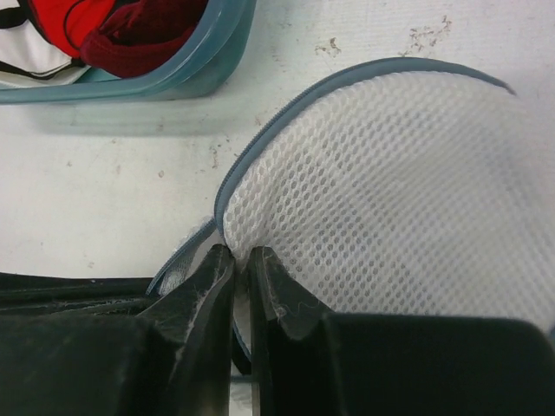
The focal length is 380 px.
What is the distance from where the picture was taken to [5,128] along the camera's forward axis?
18.33 inches

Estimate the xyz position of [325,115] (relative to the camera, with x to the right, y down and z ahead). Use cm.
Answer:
(1.7, -3.4, 14.0)

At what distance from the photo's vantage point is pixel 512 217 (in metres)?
0.16

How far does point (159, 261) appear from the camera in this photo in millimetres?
344

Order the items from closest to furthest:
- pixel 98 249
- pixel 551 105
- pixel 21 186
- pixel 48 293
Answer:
pixel 48 293, pixel 551 105, pixel 98 249, pixel 21 186

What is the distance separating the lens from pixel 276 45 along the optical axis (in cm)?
31.9

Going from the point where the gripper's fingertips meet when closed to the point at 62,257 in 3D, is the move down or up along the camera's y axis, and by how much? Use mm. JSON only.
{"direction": "down", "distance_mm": 37}

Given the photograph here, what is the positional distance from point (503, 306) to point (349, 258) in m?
0.07

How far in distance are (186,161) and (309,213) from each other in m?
0.23

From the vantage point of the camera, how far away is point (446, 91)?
14.4cm

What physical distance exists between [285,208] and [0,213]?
47.3 centimetres

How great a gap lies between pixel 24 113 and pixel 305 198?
0.47m

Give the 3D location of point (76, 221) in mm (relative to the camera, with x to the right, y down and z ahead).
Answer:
(-219, 15, 394)

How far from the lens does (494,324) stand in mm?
35

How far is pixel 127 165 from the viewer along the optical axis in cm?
37.2

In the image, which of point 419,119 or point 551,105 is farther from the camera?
point 551,105

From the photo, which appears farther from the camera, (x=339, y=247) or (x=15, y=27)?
(x=15, y=27)

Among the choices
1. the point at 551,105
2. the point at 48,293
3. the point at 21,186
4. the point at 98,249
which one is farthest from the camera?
the point at 21,186

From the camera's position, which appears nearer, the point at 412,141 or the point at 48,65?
the point at 412,141

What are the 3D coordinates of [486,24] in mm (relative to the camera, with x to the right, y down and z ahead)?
(138, -122, 258)

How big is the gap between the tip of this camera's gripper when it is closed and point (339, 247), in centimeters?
3.8

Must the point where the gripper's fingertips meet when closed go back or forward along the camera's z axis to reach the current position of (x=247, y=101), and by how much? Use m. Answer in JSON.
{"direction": "forward", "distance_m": 0.175}

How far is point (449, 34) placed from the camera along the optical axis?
266mm

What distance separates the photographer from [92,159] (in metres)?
0.39

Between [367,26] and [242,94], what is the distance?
0.11 metres

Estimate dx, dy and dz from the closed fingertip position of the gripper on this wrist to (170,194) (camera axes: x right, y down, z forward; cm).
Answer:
(-8.6, -3.1, 19.8)

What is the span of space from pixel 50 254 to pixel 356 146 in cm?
39.5
